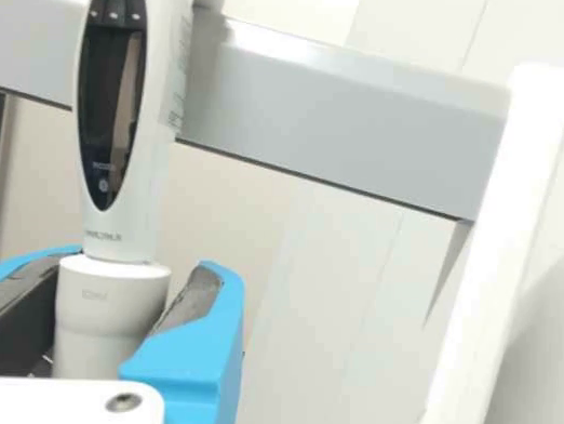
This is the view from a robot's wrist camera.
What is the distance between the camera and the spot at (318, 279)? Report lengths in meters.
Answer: It's roughly 0.386 m from the lens.
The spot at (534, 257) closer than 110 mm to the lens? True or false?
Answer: False.
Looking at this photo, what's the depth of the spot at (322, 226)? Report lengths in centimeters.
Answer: About 39.6 cm.
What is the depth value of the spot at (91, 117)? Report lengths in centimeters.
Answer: 11.2 cm.
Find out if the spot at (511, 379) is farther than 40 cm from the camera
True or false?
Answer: False.
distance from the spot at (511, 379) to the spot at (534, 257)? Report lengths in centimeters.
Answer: That's roughly 6.0 cm.
